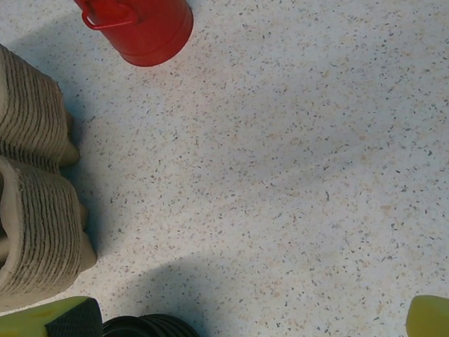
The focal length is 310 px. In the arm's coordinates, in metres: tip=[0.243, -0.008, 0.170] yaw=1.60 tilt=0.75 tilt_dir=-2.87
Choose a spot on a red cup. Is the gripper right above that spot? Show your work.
Red cup: pixel (148, 31)
Spot straight below the gripper: (296, 291)
Error right in the image ≈ -0.120 m
Error up in the image ≈ 0.229 m
Image right, in the arm's axes = (cos(yaw), sin(yaw)) = (cos(1.60), sin(1.60)) = (-0.029, 1.000)
Image up, in the arm's axes = (-sin(yaw), cos(yaw)) = (-1.000, -0.029)
Move = error right × image right + error up × image up = -0.120 × (-0.029, 1.000) + 0.229 × (-1.000, -0.029) = (-0.226, -0.127) m
Target = tip + move = (0.243, -0.008) + (-0.226, -0.127) = (0.017, -0.135) m
Length of the move = √((-0.226)² + (-0.127)²) = 0.259 m
Lined up (within 0.02 m)? 0.259 ≥ 0.02, so no
